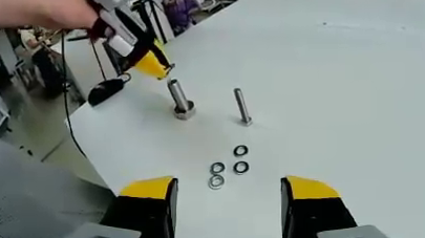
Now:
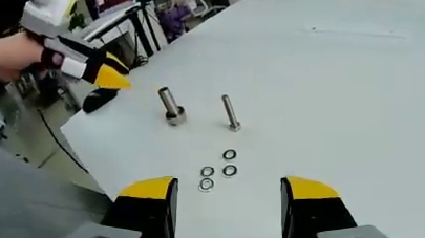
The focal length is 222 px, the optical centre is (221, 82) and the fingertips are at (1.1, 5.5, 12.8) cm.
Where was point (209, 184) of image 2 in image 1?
[219, 181]
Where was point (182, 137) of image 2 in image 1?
[191, 133]
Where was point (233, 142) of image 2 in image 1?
[245, 137]
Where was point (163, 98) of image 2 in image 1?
[172, 91]
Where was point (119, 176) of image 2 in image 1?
[125, 172]
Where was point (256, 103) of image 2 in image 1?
[268, 97]
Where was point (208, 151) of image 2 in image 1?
[218, 147]
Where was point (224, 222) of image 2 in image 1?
[233, 221]
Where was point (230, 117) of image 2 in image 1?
[242, 112]
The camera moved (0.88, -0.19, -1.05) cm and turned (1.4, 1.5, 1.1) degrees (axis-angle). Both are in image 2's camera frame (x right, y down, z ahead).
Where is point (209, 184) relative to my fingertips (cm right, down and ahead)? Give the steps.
Same point in image 1: (219, 181)
Lens distortion: small
Corrected for the turn = (219, 181) rotated by (-1.4, -1.5, -1.1) degrees = (215, 188)
Parallax in x = 215 − 209 = 6 px, too small to triangulate
Estimated depth ≈ 25.6 cm
Right of the camera ≈ -1.5 cm
Down from the camera ≈ 12.7 cm
Offset = (right, down, depth) − fingertips = (-1.5, 12.7, 25.6) − (1.1, 5.5, 12.8) = (-2.6, 7.2, 12.8) cm
Between the fingers? no
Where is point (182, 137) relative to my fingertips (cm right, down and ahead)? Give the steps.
Same point in image 1: (191, 133)
Lens distortion: small
Corrected for the turn = (191, 133) rotated by (-1.4, -1.5, -1.1) degrees = (186, 140)
Parallax in x = 186 − 182 = 4 px, too small to triangulate
Estimated depth ≈ 34.6 cm
Right of the camera ≈ -6.3 cm
Down from the camera ≈ 8.9 cm
Offset = (right, down, depth) − fingertips = (-6.3, 8.9, 34.6) − (1.1, 5.5, 12.8) = (-7.4, 3.4, 21.8) cm
Between the fingers? no
